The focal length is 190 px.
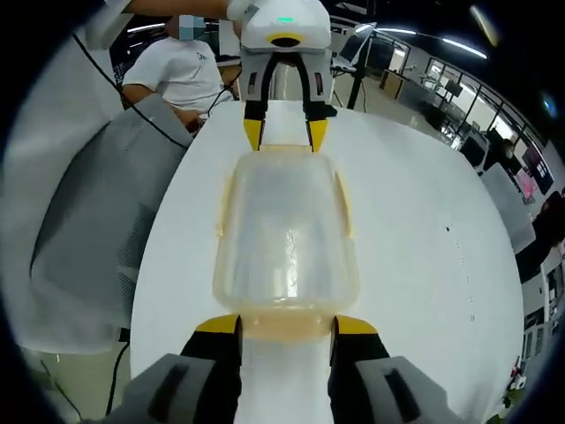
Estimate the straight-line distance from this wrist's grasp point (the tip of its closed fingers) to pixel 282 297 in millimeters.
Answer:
35

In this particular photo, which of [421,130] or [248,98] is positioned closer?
[248,98]

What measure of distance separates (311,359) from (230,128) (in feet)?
1.63

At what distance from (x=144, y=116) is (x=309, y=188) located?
14.77 inches

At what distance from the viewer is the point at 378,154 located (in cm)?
40.1

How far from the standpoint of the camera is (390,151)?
0.42 meters

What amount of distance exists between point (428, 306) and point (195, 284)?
355mm

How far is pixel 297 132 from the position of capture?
41.2 cm

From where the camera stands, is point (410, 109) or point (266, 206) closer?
point (266, 206)

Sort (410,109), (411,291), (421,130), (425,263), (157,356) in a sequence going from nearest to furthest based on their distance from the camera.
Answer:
(157,356) → (411,291) → (425,263) → (421,130) → (410,109)

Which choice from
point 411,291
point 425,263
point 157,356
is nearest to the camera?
point 157,356

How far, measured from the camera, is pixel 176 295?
0.677ft

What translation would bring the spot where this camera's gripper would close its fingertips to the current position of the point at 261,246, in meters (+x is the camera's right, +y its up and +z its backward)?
(-0.033, 0.034, -0.059)

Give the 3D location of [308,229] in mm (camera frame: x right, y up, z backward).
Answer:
(27, -5, -197)

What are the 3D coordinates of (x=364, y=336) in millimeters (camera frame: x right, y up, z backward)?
(41, -57, -76)

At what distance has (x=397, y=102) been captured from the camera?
3.20 m

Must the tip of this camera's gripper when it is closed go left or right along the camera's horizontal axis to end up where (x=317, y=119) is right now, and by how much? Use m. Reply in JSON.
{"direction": "right", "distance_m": 0.026}

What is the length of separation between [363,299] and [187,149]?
477mm

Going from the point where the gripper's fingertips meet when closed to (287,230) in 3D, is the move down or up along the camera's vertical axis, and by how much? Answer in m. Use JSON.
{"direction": "up", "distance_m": 0.049}

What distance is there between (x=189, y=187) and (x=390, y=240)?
0.36 meters

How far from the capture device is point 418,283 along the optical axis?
9.13 inches

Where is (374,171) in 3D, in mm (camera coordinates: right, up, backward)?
(199, 115, -360)

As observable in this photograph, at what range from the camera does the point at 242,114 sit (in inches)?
18.20

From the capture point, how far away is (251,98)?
0.17m

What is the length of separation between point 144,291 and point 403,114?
4.31 metres

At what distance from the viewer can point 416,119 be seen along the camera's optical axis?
2.73 meters

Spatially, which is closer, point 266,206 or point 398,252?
point 266,206
